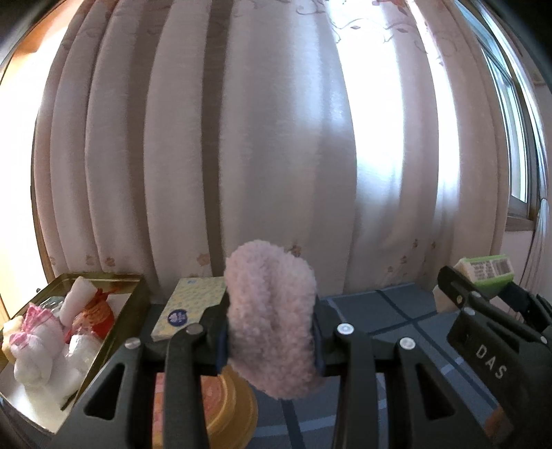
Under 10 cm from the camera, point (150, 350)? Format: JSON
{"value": true}
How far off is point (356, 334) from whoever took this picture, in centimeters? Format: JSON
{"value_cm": 7.0}
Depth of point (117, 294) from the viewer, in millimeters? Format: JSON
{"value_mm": 267}
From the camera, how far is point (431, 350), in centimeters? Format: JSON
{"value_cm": 18.2}
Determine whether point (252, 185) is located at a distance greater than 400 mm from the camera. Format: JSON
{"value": false}
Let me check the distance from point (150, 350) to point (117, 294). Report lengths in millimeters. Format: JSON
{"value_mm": 288}
